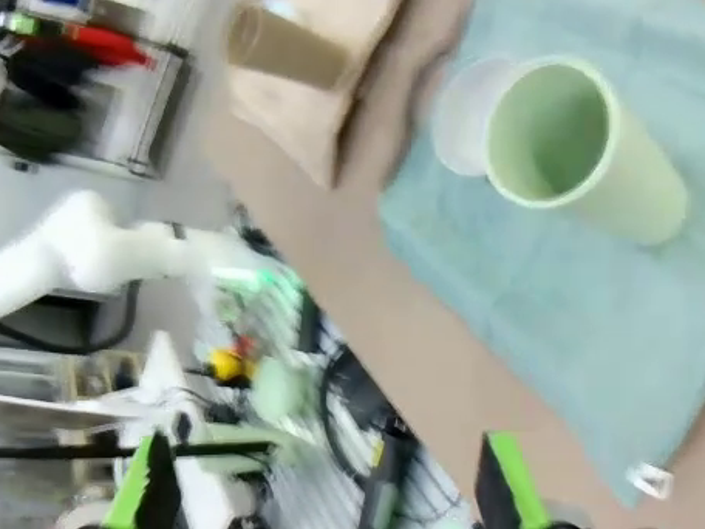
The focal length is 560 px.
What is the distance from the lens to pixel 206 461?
879 mm

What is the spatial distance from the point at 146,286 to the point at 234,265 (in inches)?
121.75

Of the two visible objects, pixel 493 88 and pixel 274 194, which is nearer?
pixel 493 88

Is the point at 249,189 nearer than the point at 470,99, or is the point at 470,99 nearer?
the point at 470,99

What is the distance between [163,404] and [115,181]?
3.441m

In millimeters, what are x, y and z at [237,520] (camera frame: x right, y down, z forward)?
(-215, 483, 966)

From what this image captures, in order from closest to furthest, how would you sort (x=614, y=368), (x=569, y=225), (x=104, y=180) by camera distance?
(x=614, y=368) → (x=569, y=225) → (x=104, y=180)

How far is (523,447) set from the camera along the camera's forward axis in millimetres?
451

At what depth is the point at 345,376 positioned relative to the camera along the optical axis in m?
0.865

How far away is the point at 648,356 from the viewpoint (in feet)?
1.211

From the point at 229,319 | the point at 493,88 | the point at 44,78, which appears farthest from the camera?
the point at 44,78

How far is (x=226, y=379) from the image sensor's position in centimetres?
105.6

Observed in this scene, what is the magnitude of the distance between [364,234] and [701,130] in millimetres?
403

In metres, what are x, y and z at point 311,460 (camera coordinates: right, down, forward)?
(-0.068, 0.336, 0.920)

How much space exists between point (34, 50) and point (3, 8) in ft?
10.761

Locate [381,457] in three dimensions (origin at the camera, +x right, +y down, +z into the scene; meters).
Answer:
(0.041, 0.259, 0.726)

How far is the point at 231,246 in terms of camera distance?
3.650 ft

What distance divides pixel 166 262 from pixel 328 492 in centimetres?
51.9

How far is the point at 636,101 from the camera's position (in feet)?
1.322

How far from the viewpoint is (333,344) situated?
36.50 inches

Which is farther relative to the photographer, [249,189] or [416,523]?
[249,189]

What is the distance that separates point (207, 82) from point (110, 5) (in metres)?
1.024

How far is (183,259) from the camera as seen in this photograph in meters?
1.044
